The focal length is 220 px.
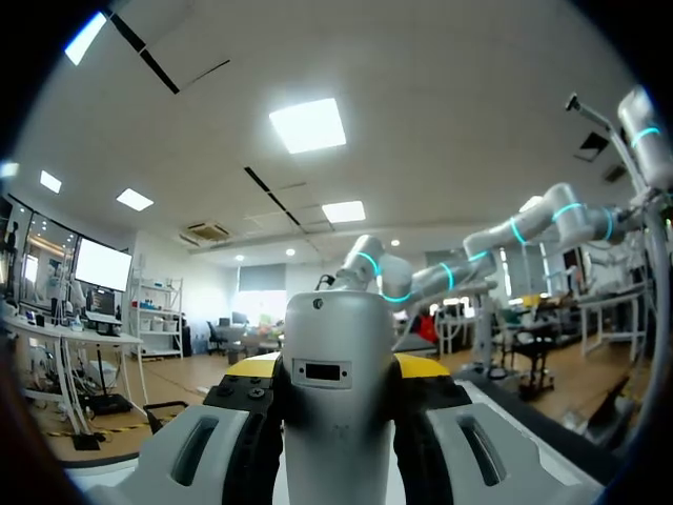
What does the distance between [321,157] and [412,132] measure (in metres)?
1.012

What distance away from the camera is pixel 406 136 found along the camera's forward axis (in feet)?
6.334

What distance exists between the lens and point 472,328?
3985 mm

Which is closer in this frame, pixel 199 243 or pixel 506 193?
pixel 506 193

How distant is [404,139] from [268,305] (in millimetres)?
4791

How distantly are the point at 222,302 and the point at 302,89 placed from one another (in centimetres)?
570.3

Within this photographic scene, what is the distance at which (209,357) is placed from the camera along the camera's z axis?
417.3cm

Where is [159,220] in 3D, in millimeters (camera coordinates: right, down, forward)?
(-3350, -735, 3027)

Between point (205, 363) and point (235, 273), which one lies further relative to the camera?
point (235, 273)

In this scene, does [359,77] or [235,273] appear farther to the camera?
[235,273]

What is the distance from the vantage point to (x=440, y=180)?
2.649 metres

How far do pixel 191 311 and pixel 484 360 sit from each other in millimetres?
5757

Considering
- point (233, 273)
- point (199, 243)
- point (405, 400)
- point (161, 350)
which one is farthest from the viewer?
point (233, 273)

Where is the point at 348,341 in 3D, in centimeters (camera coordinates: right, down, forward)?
(0.3, 3.1, 8.0)

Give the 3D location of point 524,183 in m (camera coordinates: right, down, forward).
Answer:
(2.803, -1.182, 2.419)

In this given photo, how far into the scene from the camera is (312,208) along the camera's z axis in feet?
11.106

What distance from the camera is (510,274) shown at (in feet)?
13.466

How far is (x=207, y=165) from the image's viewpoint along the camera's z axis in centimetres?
207.0

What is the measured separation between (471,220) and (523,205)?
3.790 feet

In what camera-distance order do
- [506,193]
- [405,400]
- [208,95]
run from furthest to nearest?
1. [506,193]
2. [208,95]
3. [405,400]

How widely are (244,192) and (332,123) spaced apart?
1622 mm

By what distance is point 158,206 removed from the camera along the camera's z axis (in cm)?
262.8

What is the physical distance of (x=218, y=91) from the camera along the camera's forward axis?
119.7 cm
